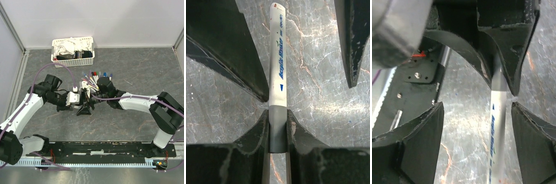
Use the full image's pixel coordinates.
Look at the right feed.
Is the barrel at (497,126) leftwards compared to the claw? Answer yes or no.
no

